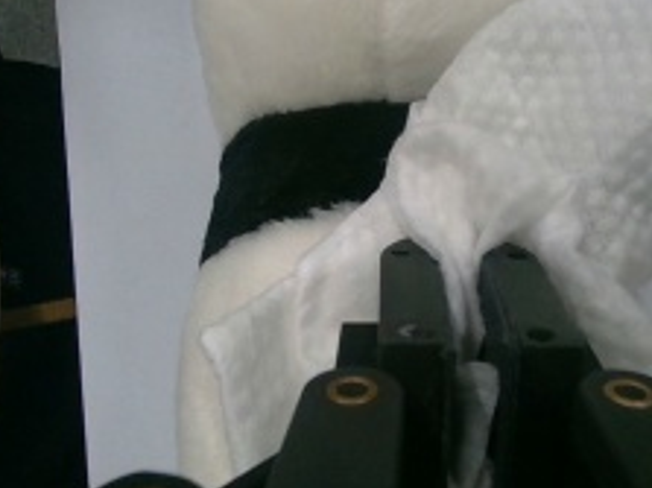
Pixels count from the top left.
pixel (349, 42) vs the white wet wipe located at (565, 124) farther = pixel (349, 42)
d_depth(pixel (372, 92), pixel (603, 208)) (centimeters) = 5
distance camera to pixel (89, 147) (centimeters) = 29
